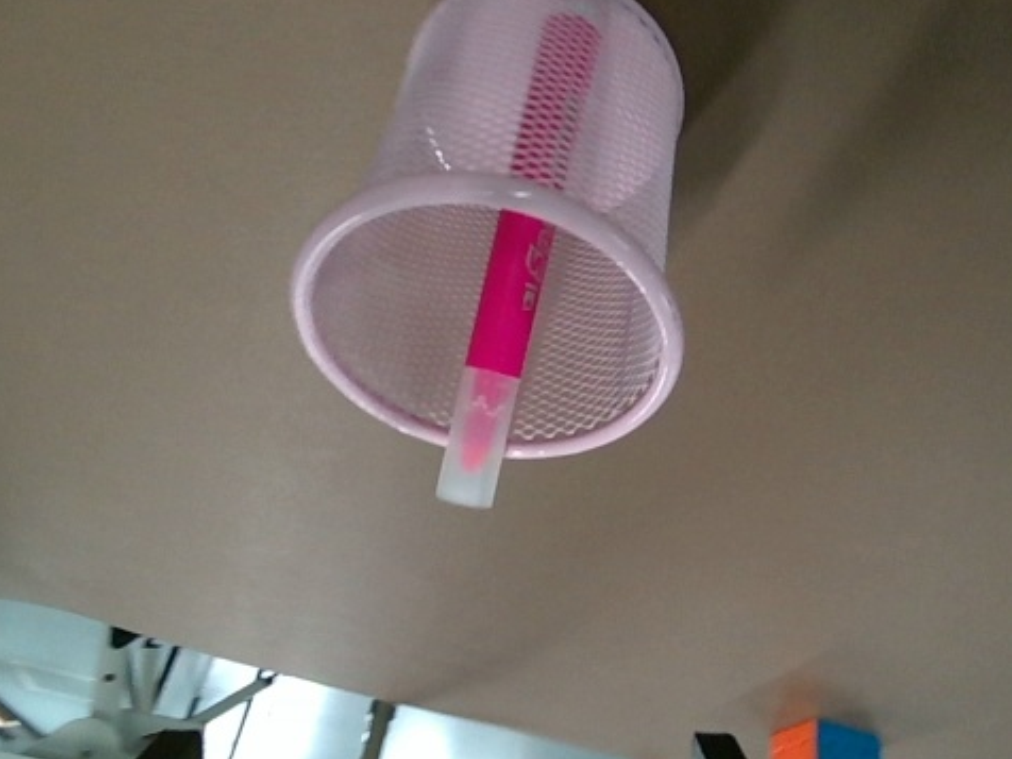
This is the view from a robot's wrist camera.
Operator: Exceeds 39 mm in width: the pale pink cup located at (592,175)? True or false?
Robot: True
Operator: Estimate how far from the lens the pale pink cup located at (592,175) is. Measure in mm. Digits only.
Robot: 164
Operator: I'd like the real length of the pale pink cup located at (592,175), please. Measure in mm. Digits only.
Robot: 120
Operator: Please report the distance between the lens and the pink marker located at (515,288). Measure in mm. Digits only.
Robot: 207
